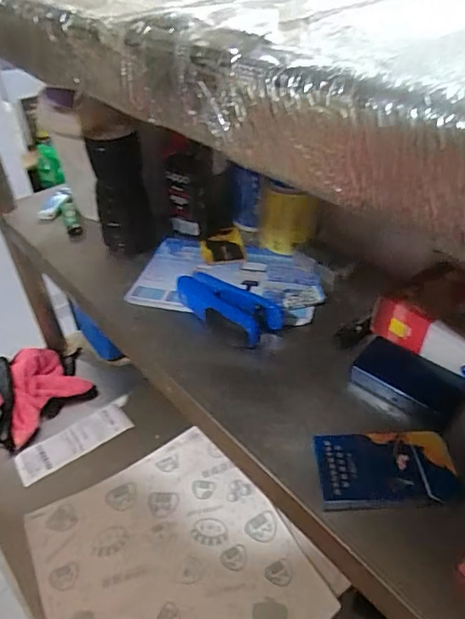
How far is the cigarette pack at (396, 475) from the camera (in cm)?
36.1
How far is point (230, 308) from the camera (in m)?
0.493
